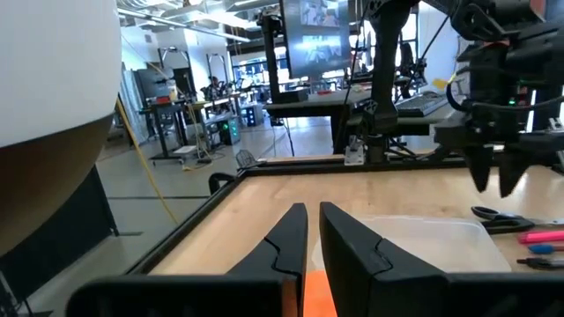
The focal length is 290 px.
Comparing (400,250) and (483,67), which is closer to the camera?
(400,250)

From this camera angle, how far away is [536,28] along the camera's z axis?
0.33 metres

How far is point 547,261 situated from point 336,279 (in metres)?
0.42

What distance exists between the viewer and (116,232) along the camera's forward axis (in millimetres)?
2337

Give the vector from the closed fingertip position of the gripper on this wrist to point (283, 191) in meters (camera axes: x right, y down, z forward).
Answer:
(-0.013, 0.053, 0.575)

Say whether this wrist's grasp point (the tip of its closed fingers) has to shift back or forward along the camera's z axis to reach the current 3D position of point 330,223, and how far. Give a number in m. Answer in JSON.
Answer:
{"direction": "back", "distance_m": 0.023}

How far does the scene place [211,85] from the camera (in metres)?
4.57

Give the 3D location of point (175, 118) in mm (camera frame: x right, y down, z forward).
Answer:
(-1617, -642, 4245)

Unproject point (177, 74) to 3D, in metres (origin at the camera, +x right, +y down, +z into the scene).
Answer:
(-1.554, -1.268, 4.139)

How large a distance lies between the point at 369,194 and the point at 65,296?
1.94 meters

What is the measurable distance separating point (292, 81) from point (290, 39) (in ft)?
0.56

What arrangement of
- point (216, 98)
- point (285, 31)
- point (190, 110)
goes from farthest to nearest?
1. point (216, 98)
2. point (190, 110)
3. point (285, 31)

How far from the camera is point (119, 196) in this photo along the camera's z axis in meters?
3.17

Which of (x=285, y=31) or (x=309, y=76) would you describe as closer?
(x=285, y=31)

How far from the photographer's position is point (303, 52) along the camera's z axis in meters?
1.25

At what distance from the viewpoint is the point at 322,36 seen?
137.2 centimetres

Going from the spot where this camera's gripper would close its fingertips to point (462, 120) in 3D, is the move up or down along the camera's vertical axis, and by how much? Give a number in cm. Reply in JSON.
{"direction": "up", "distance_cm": 7.4}

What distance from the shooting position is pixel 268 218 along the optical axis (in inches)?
22.30

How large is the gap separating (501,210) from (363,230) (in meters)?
0.53

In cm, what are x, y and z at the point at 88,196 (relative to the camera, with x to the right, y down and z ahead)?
(-149.7, 27.1, 216.3)

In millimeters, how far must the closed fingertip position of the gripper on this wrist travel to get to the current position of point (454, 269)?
344

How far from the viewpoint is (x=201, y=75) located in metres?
4.76

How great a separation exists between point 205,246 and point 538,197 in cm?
59.7

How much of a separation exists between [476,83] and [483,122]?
57 millimetres

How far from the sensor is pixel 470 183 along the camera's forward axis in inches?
23.44

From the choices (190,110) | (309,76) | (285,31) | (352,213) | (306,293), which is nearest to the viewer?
(306,293)

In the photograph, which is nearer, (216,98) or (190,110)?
(190,110)
